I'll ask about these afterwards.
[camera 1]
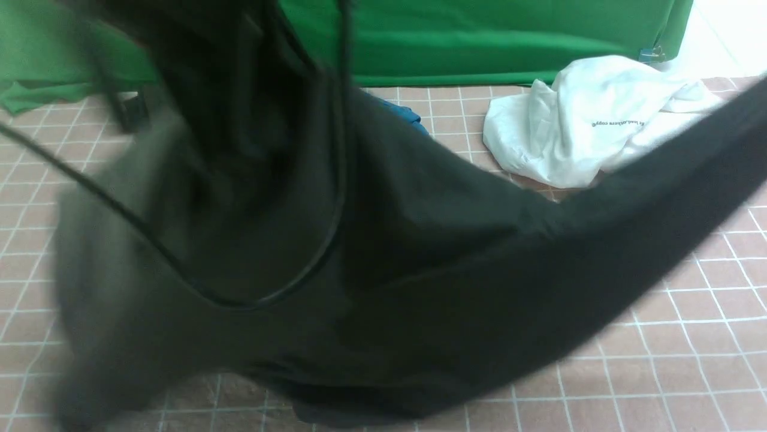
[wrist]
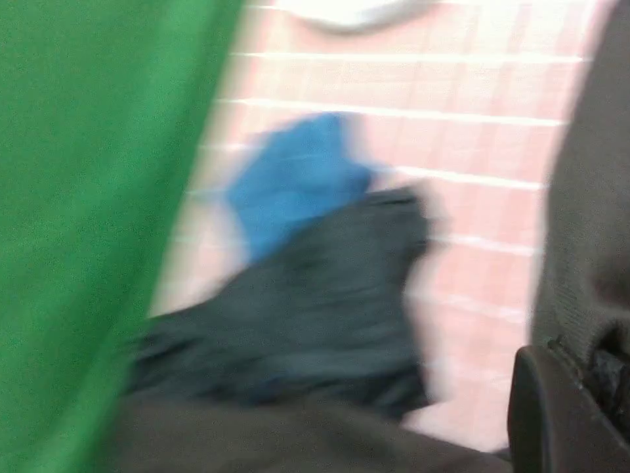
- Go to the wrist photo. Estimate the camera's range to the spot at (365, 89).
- 0.511 m
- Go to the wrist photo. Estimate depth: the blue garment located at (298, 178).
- 0.499 m
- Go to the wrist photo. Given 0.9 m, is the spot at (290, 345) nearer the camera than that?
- yes
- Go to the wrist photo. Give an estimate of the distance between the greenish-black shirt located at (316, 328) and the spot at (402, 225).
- 0.106 m
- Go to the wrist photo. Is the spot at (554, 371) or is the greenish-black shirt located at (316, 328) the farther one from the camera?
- the greenish-black shirt located at (316, 328)
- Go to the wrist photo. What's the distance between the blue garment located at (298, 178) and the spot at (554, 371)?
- 0.409 m
